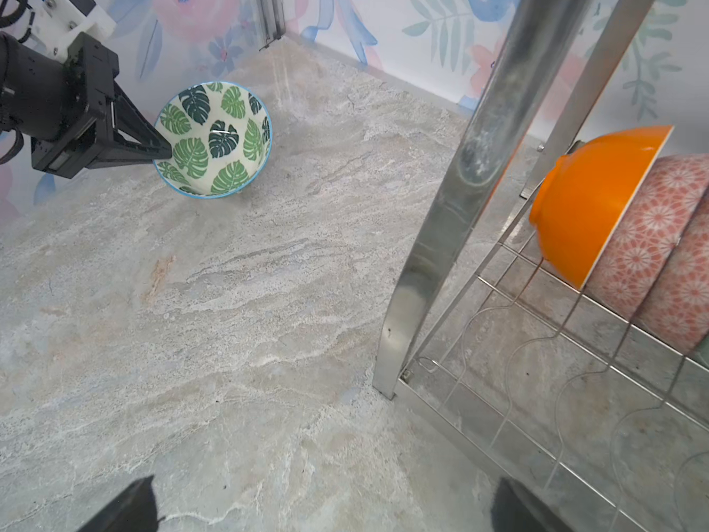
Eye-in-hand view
wrist-cam fingertip alignment to the orange bowl located at (x=589, y=188) = Right: 184 mm, up: 37 mm.
the leaf-patterned bowl located at (x=216, y=121) from gripper fingertips = 396 mm.
the orange bowl located at (x=589, y=188) forward offset from fingertips along the approach axis = 185 mm.
the dish rack located at (x=703, y=490) depth along approach from the gripper tips = 106 mm.
the dish rack located at (x=703, y=490) lateral offset from jaws = Right: 274 mm.
